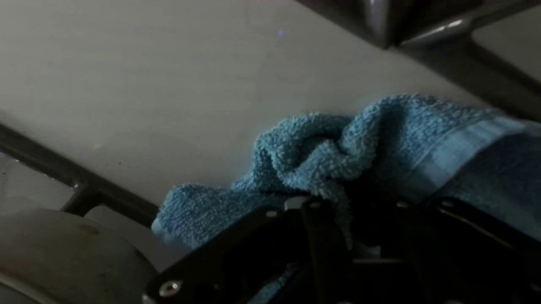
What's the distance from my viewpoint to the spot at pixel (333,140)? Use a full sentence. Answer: In camera coordinates, the spot at pixel (333,140) has a depth of 5.8 inches.
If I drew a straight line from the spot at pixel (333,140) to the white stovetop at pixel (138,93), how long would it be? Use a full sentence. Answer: A straight line from the spot at pixel (333,140) to the white stovetop at pixel (138,93) would be 4.4 inches long.
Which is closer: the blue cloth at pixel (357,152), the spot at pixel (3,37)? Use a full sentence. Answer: Of the blue cloth at pixel (357,152) and the spot at pixel (3,37), the shallower in depth is the blue cloth at pixel (357,152).
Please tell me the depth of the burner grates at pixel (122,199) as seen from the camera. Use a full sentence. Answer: Relative to the camera, the burner grates at pixel (122,199) sit at a depth of 7.6 inches.
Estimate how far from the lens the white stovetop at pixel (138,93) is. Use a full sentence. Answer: Relative to the camera, the white stovetop at pixel (138,93) sits at a depth of 6.9 inches.
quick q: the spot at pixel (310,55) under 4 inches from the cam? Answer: No
